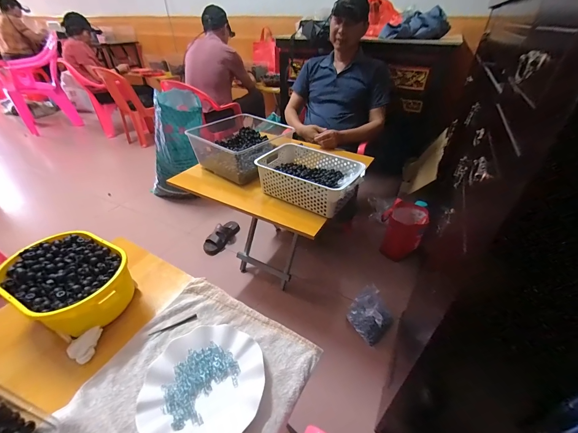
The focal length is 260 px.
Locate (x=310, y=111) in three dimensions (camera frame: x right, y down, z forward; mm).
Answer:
(112, -551, 1376)

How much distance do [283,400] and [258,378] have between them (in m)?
0.050

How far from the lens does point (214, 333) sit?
0.480 m

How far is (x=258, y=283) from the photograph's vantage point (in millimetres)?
1189

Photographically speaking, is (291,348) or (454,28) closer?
(291,348)

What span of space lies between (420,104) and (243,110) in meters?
1.255

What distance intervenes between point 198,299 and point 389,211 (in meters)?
1.171

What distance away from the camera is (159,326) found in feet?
1.657

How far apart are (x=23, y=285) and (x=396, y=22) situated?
1972 mm

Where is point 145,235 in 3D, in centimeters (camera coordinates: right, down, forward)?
(-82.8, 11.1, 151.9)

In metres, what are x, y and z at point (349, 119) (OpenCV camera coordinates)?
(0.308, -0.494, 1.340)

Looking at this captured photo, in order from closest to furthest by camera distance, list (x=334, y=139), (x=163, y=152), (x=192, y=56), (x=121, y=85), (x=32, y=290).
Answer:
1. (x=32, y=290)
2. (x=334, y=139)
3. (x=163, y=152)
4. (x=192, y=56)
5. (x=121, y=85)

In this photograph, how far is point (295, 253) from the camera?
122.0cm

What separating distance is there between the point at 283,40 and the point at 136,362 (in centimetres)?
170.8

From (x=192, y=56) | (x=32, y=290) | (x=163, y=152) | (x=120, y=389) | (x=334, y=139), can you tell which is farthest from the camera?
(x=192, y=56)

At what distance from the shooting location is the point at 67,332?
45.9 cm

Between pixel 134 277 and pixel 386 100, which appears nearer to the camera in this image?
pixel 134 277

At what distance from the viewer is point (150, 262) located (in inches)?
24.79

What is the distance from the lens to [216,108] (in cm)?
170.4

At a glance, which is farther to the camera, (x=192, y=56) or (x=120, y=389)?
(x=192, y=56)

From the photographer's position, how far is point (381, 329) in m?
1.013

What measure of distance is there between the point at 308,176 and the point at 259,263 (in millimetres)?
566

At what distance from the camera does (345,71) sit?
1.292m
